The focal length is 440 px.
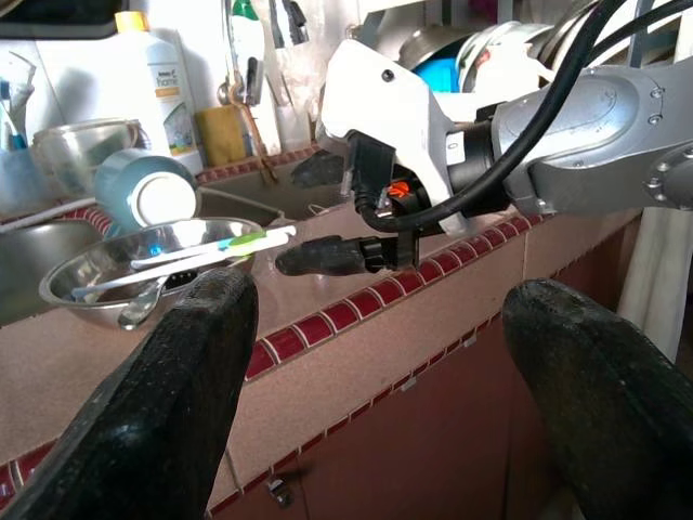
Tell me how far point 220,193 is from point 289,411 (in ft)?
1.591

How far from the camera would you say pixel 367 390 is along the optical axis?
28.9 centimetres

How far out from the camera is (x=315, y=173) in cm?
28.0

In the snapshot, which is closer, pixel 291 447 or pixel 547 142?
pixel 547 142

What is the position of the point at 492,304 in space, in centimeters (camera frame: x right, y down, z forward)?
(11.8, 3.8, 36.4)

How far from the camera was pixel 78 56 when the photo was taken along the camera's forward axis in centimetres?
59.8

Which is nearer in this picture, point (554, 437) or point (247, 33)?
point (554, 437)

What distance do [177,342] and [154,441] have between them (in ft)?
0.052

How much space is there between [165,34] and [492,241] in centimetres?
60.3

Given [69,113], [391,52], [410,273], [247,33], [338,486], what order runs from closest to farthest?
[410,273]
[338,486]
[69,113]
[247,33]
[391,52]

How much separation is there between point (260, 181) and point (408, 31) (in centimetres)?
43.6

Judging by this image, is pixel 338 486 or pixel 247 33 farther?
pixel 247 33

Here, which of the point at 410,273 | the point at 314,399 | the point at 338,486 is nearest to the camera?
the point at 314,399

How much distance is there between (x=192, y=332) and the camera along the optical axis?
0.071 metres

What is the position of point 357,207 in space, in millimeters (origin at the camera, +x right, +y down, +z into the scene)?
(3, -21, 175)

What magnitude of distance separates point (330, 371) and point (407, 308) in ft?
0.220

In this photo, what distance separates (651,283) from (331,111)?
61.4 centimetres

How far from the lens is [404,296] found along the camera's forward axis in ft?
0.939

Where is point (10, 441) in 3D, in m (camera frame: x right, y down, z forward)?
(-0.148, 0.079, 0.188)

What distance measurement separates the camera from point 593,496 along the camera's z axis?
7.1cm

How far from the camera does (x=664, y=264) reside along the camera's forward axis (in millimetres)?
598

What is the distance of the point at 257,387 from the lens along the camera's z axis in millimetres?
229

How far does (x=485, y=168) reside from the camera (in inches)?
8.08
